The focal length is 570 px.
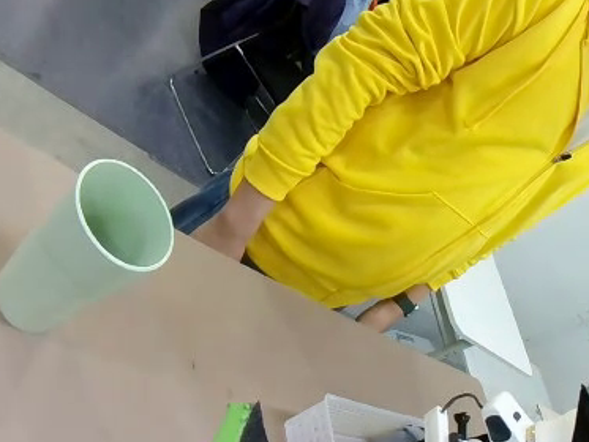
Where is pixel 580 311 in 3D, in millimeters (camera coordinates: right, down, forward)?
(1957, 620, 3540)

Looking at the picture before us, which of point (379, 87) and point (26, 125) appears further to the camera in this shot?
point (26, 125)

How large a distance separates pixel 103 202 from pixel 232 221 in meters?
0.357

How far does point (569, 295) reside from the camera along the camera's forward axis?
11.426 feet

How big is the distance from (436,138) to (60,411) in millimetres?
554

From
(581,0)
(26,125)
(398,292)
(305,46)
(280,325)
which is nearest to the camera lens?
(581,0)

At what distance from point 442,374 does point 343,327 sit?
33.9 cm

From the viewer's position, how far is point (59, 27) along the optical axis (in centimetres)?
210.5

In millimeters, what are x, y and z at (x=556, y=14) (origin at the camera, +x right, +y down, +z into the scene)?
(316, -263, 626)

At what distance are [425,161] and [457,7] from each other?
210 mm

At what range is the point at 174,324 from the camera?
0.607m

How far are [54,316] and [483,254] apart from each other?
0.677 metres

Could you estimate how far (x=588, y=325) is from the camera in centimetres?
350.6

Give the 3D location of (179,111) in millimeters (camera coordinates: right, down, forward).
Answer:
(-528, -493, 2521)

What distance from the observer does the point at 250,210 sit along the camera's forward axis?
78.4cm

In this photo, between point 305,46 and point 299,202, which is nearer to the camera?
point 299,202

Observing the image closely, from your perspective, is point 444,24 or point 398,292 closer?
point 444,24

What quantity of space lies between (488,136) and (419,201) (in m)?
0.133

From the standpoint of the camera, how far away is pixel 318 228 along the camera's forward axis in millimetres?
824

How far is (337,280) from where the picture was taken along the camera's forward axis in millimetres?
888

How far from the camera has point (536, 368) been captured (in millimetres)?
3536

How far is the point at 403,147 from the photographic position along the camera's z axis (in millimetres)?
750

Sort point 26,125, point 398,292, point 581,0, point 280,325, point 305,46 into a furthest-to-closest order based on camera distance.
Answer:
point 305,46 > point 26,125 > point 398,292 > point 280,325 > point 581,0
